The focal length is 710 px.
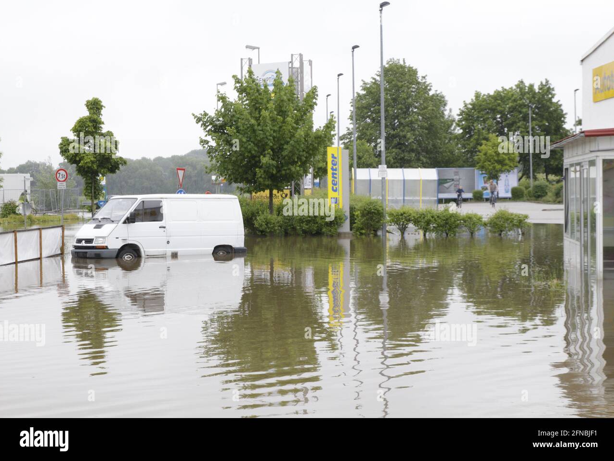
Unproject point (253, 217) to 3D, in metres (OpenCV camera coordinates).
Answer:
(-2.39, -0.59, 31.19)

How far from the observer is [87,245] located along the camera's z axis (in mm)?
19702

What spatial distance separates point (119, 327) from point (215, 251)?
10849 millimetres

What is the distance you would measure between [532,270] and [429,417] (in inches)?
463

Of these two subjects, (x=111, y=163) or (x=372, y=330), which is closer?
(x=372, y=330)

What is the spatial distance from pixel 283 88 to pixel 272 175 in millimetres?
4000

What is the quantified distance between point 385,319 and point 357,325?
0.64 m

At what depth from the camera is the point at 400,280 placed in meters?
15.3

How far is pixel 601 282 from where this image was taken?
1451 cm

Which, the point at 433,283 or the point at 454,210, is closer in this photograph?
the point at 433,283

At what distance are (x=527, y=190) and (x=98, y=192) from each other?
40298mm

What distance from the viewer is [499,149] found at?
193 ft

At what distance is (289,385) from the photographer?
7067 mm

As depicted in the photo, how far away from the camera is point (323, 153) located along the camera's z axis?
109 ft

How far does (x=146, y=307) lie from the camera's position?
39.4 ft

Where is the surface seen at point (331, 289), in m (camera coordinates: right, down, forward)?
(0.48, 1.18, 14.12)

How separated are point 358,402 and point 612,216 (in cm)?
1118

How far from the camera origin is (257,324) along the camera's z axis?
10361mm

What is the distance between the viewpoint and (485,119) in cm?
7876

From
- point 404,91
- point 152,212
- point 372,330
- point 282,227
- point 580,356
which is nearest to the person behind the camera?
point 580,356

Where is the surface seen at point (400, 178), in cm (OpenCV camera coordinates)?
(728, -403, 5492)

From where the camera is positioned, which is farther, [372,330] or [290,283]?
[290,283]

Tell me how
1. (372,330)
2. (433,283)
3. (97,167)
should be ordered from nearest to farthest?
(372,330), (433,283), (97,167)
